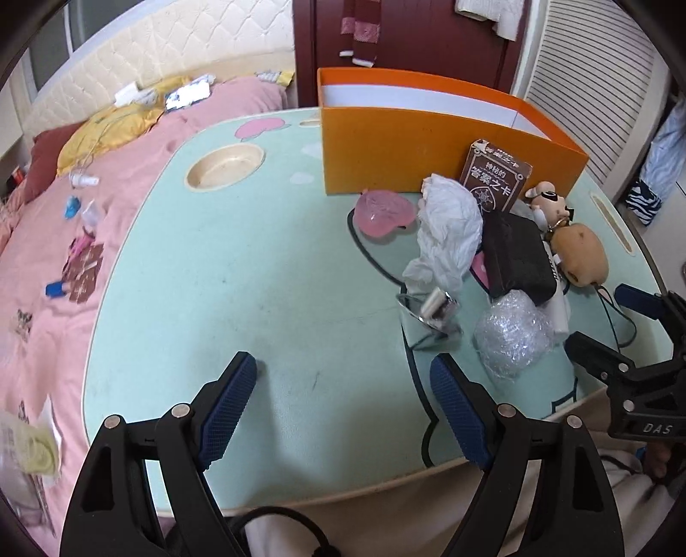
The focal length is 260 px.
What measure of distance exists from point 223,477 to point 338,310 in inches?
4.03

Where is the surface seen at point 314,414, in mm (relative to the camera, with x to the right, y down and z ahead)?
(-12, 56, 107)

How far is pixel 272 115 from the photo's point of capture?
10.61 inches

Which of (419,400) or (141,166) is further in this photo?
(141,166)

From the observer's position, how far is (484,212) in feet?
0.496

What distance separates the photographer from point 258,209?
17.5 centimetres

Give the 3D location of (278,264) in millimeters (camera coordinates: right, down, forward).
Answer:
(-36, -14, 151)

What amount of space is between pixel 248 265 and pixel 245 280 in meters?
0.011

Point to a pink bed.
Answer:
(64, 214)

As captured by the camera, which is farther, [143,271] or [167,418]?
[143,271]

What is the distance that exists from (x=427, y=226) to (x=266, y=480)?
0.472ft

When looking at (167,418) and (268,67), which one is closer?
(167,418)

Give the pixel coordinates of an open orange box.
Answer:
[428,150]

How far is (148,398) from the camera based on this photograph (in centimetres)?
10.4

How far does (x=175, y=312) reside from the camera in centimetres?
13.2

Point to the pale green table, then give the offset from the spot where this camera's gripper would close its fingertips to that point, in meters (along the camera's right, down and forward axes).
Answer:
(257, 279), offset (-0.047, -0.039, 0.014)

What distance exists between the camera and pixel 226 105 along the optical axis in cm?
50.2

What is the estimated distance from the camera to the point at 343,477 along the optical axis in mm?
92

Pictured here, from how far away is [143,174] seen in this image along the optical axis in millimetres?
369

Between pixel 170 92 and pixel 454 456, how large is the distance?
1.033 m
